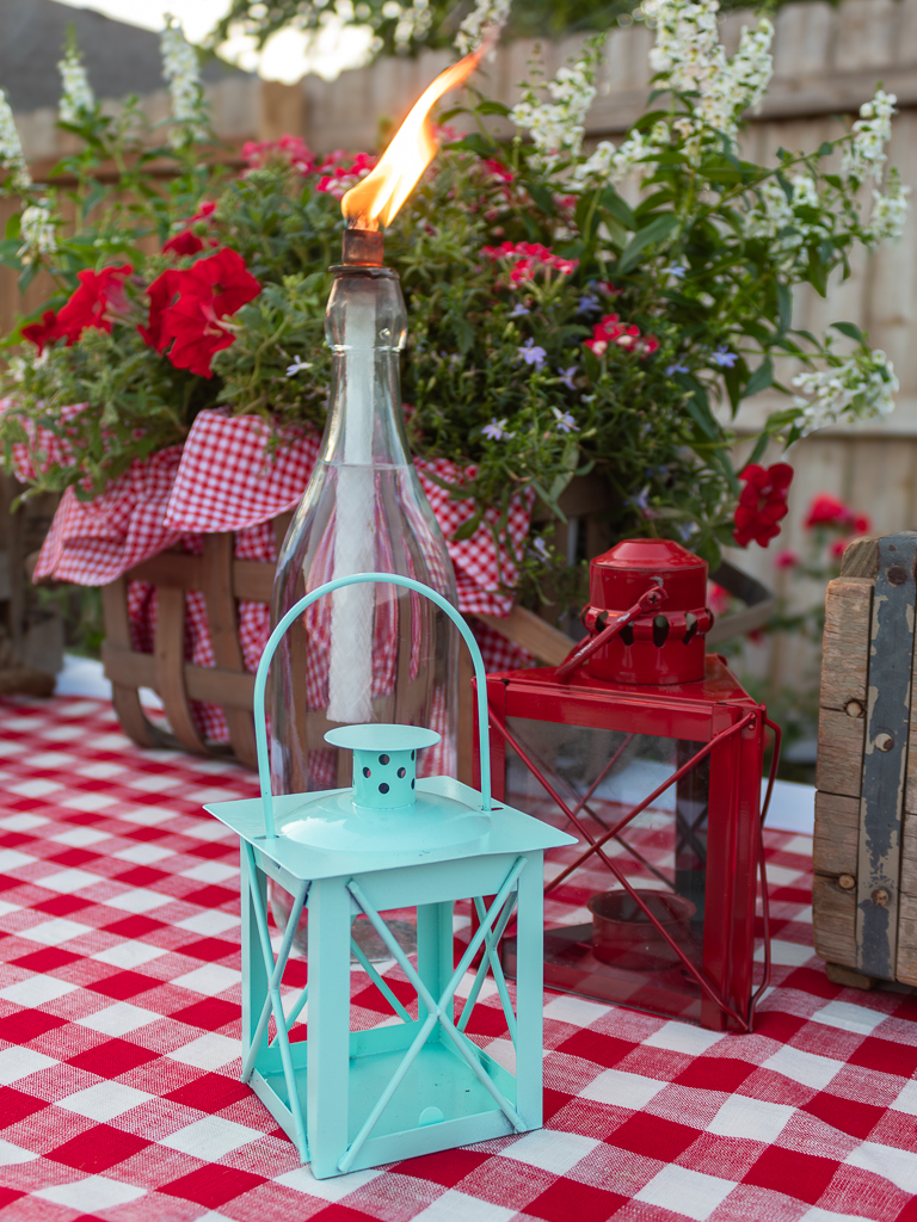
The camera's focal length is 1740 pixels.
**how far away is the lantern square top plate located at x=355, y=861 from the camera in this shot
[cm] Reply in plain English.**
The z-distance from the camera to the lantern square top plate located at x=355, y=861 is 60.7 centimeters.

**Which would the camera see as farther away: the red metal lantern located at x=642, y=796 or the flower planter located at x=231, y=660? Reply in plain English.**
Of the red metal lantern located at x=642, y=796 and the flower planter located at x=231, y=660, the more remote from the camera is the flower planter.

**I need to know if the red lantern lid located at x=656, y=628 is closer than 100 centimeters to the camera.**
Yes.

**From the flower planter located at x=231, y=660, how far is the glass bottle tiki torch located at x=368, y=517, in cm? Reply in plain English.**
The flower planter located at x=231, y=660 and the glass bottle tiki torch located at x=368, y=517 sit about 24.5 centimeters from each other.

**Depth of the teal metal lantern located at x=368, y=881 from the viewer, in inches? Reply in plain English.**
Relative to the camera, the teal metal lantern located at x=368, y=881 sits at a depth of 24.0 inches.

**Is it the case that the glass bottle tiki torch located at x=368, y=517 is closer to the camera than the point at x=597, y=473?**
Yes.

